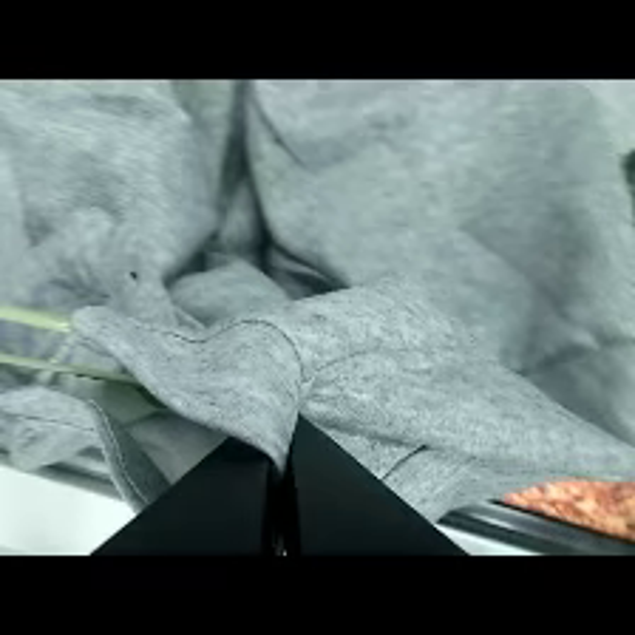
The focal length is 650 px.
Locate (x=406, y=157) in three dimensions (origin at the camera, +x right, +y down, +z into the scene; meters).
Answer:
(0.077, -0.115, 0.385)

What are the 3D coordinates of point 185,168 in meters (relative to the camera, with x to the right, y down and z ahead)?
(-0.051, -0.101, 0.360)

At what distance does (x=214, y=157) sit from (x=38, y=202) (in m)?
0.11

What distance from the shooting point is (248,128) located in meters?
0.41

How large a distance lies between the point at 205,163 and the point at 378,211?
10.9cm

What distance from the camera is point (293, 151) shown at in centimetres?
40.2

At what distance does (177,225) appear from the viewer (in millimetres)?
363

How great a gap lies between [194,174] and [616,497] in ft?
1.12

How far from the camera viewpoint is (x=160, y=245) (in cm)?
36.6

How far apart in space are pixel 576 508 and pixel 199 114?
0.36 m

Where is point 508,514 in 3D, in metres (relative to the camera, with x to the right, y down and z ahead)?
(0.158, 0.112, 0.444)

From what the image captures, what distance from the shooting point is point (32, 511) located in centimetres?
48.8

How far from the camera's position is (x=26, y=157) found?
378mm

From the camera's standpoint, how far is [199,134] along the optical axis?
0.41 meters

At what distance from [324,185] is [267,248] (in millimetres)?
53

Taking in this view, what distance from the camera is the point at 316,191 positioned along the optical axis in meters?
0.40

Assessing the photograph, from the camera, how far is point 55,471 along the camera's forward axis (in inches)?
18.92

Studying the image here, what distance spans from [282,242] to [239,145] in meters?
0.07
